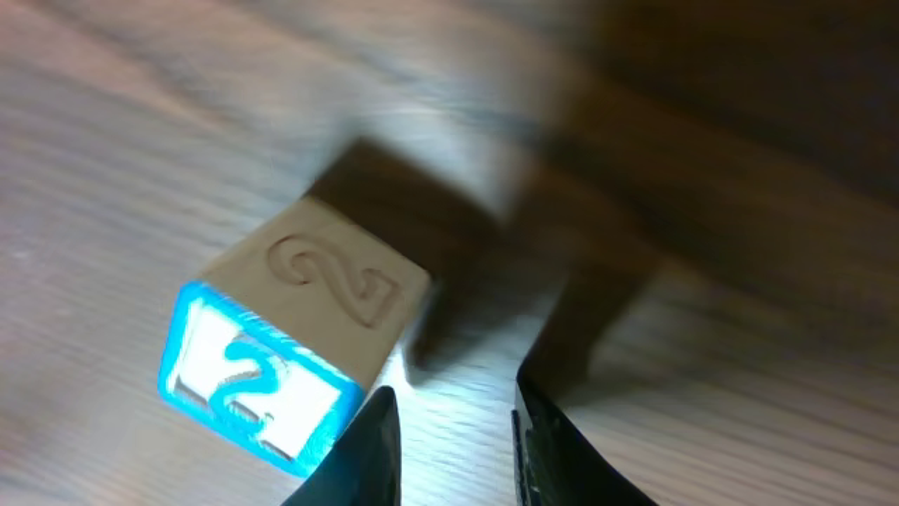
### The block: how do the jaws need to move on all three axes to get there? Answer in a sentence.
Relative to the gripper's fingertips, the block is positioned 0.023 meters to the left, 0.033 meters up and 0.012 meters back.

